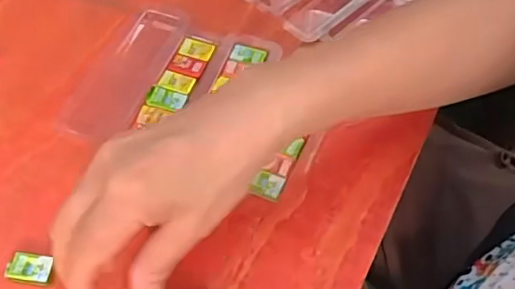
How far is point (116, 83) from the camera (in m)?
0.413
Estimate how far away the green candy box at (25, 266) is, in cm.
34.0
